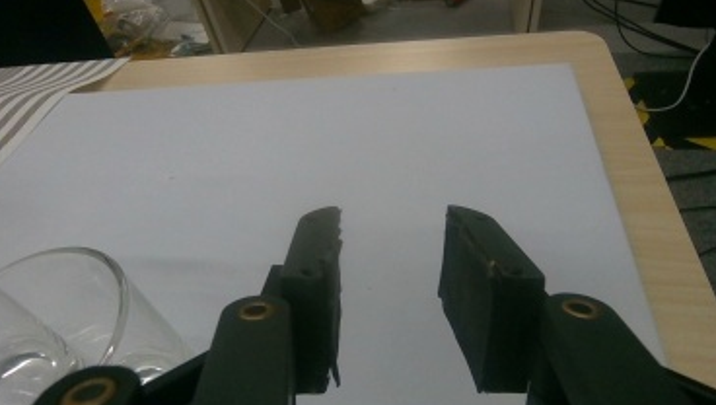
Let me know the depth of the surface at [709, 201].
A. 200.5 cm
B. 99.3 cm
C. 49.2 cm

B

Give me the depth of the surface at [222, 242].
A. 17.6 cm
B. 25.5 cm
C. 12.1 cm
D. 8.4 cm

B

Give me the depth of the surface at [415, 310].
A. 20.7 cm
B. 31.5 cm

A

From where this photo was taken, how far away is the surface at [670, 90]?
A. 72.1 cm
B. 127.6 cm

B

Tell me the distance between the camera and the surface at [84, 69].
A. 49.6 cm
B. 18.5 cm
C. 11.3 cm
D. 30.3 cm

A

